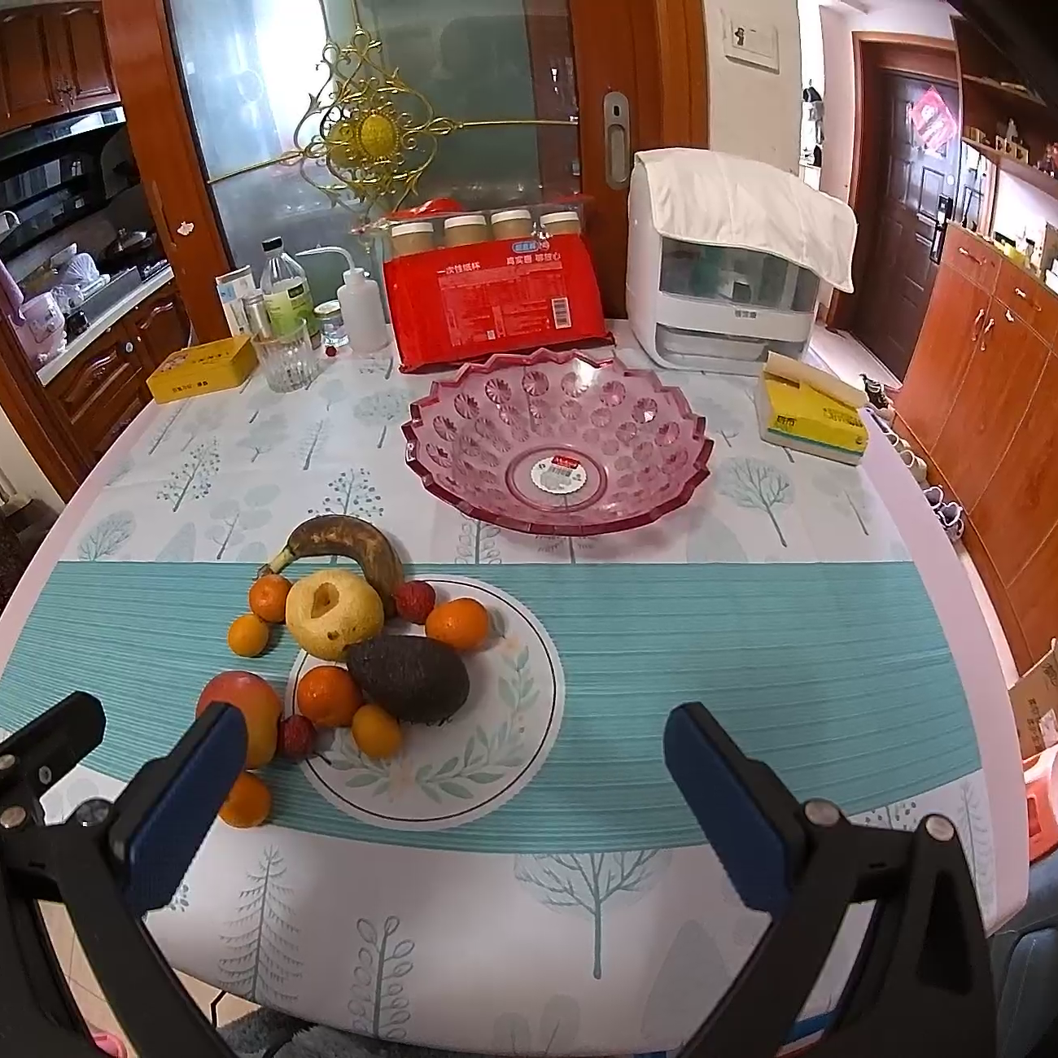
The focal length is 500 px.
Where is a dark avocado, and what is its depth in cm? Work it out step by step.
Pixel: (415, 677)
Edge pixels: (348, 671), (469, 685)
Apparent size = √((469 − 348)² + (685 − 671)²) = 122 px
True size ≈ 8.0 cm
Depth = focal length × true size / apparent size = 500 × 8.0 / 122 = 32.8 cm
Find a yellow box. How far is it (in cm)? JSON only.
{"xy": [220, 365], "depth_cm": 66.8}
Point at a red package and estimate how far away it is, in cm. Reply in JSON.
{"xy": [505, 295], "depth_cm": 57.3}
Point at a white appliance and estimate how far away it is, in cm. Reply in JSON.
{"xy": [723, 262], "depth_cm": 46.4}
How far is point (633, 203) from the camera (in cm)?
49.1
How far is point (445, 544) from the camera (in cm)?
43.8
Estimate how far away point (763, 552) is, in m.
0.392
